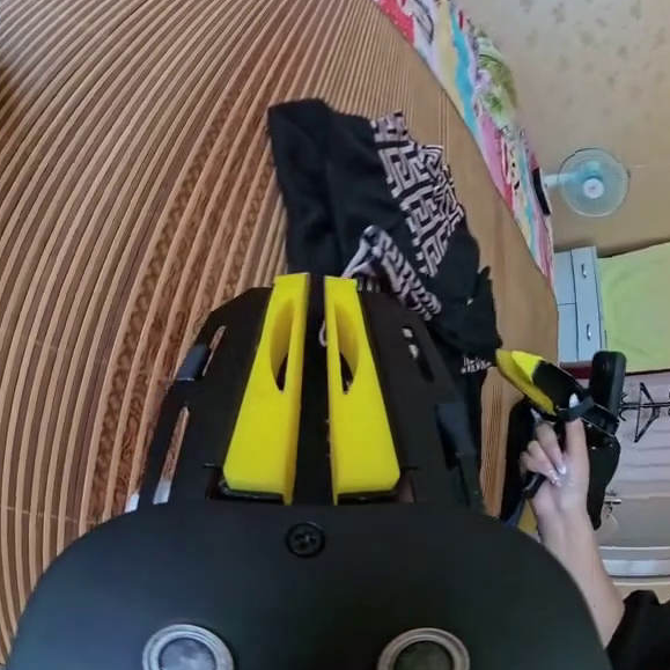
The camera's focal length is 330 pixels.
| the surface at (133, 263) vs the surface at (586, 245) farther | surface at (586, 245) |
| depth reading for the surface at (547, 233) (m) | 1.4 |
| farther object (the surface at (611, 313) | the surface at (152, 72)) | surface at (611, 313) |
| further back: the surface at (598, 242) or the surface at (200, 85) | surface at (598, 242) |
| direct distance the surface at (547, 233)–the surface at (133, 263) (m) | 1.8 |
